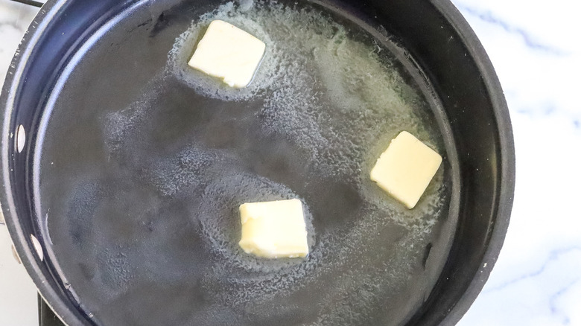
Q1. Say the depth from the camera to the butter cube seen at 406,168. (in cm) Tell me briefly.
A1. About 43.2 cm from the camera.

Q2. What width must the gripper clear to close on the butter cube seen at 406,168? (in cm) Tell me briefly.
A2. I'd say 3.0 cm.

